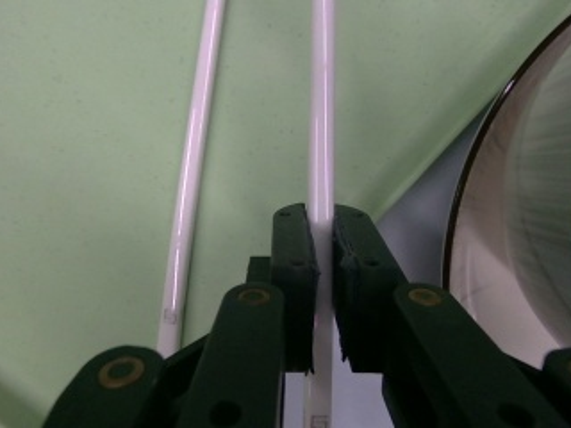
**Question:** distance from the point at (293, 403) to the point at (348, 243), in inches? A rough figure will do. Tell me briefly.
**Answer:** Just about 3 in.

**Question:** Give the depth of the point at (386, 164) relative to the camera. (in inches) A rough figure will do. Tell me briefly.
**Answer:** That's 5 in.

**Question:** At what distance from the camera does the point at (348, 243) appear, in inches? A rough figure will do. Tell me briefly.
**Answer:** It's 3 in away.

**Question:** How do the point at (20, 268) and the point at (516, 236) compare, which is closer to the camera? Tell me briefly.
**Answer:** The point at (516, 236).

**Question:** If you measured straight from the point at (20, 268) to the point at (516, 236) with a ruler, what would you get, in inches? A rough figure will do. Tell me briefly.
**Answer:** Somewhere around 6 in.

